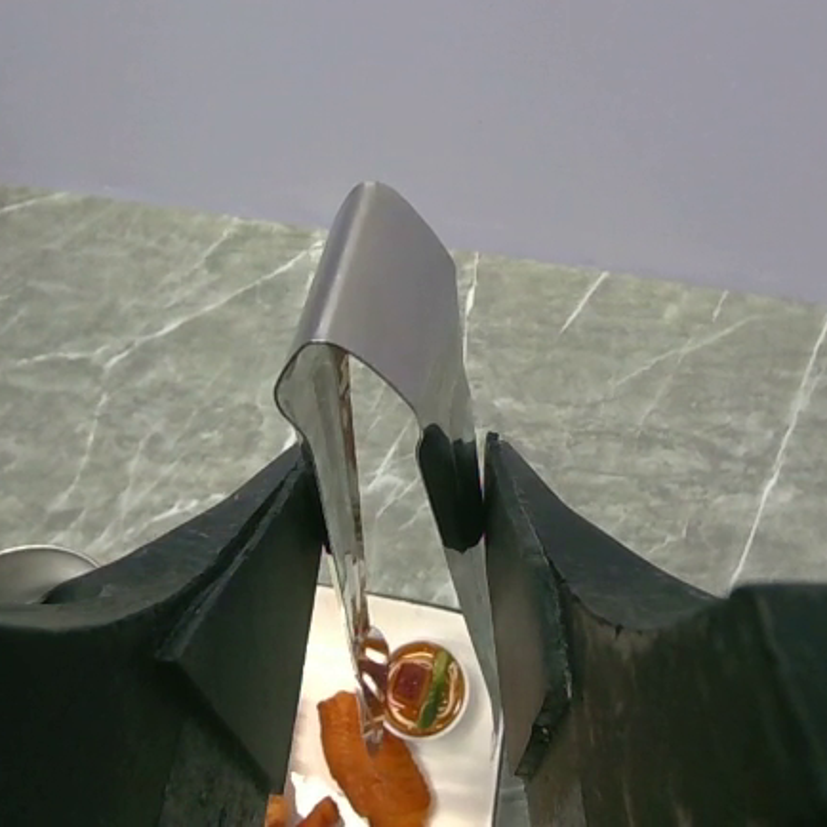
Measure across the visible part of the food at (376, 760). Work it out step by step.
True size: about 3.1 cm
Edges: (339, 784), (404, 743)
Size in the image = sqrt((404 - 339)^2 + (784 - 743)^2) = 77 px
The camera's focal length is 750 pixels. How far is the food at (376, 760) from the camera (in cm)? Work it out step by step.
Distance = focal length * true size / size in the image = 750 * 3.1 / 77 = 30.2 cm
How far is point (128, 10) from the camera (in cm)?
49.0
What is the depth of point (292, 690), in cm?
11.5
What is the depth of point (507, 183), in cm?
50.2
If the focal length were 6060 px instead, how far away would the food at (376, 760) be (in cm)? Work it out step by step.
Distance = focal length * true size / size in the image = 6060 * 3.1 / 77 = 244.0 cm
